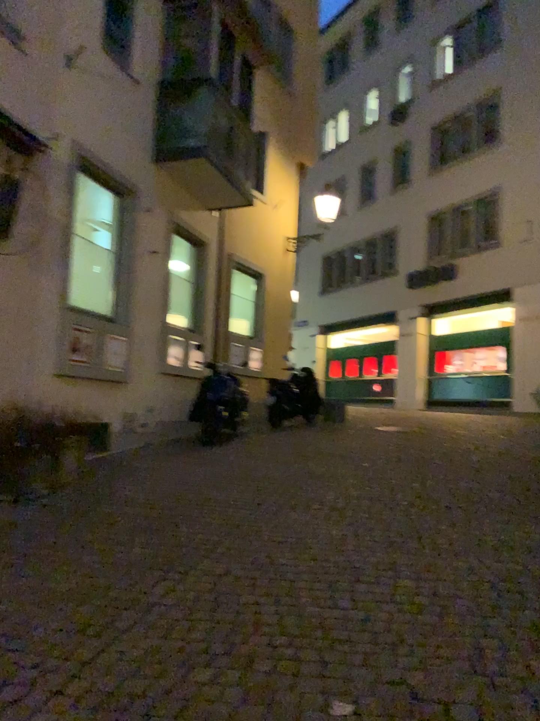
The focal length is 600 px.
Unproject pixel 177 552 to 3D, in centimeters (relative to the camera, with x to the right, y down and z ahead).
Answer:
(-59, 127, 382)

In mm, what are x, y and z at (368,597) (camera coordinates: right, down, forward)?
(511, 1253, 3074)

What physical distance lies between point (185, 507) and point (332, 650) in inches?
102

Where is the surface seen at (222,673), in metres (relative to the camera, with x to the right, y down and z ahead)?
(-0.18, 1.26, 2.35)

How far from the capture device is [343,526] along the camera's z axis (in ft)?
14.3

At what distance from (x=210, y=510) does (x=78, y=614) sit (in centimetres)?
201

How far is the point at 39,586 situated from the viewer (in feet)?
10.5

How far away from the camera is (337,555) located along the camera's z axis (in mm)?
3754

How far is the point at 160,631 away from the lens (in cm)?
274

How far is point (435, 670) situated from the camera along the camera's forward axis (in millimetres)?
2354

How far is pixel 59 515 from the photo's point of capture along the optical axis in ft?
14.6

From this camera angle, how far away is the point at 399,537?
13.3 feet

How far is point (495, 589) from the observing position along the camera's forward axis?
10.4 feet

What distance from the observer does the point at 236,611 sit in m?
2.94
